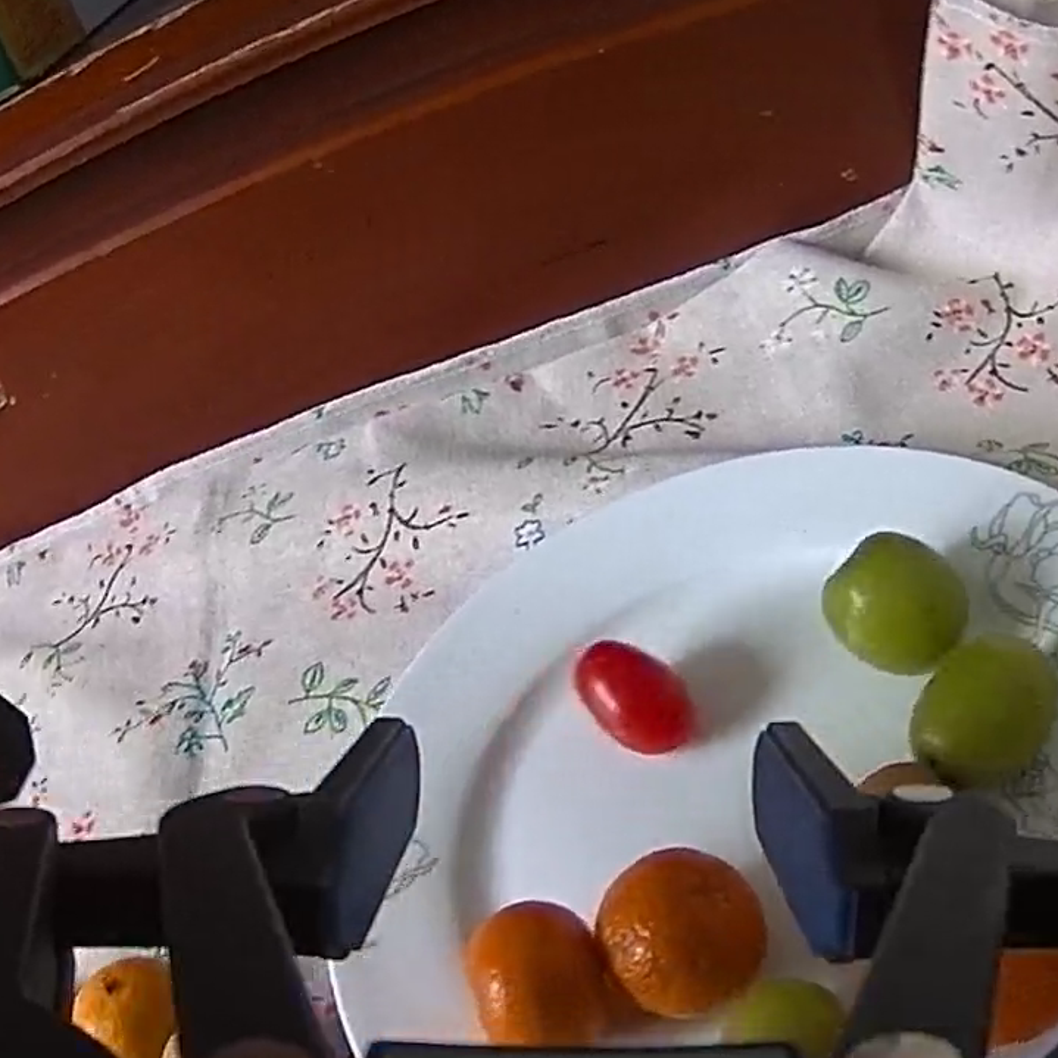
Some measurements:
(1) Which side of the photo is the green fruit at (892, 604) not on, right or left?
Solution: Left
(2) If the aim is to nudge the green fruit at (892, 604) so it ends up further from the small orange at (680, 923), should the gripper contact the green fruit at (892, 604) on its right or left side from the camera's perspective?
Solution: Left
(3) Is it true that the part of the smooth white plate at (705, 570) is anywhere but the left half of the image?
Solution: Yes
